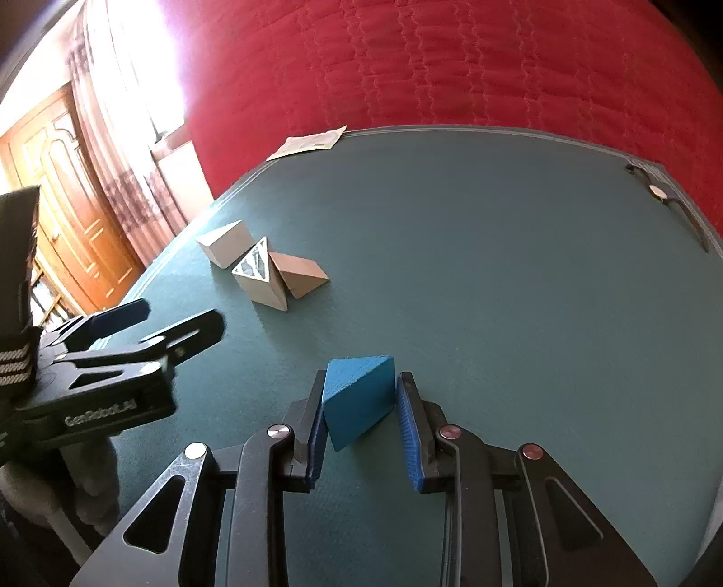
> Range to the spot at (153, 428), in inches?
Roughly 5.6 inches from the viewpoint.
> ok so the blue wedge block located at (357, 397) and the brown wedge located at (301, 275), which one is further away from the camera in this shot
The brown wedge.
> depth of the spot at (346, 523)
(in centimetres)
Approximately 9.3 centimetres.
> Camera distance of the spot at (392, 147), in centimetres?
Roughly 35.5 centimetres.
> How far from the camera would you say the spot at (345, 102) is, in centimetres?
Depth: 45.0 centimetres.
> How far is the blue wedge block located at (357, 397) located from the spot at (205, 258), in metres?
Roughly 0.254 metres.
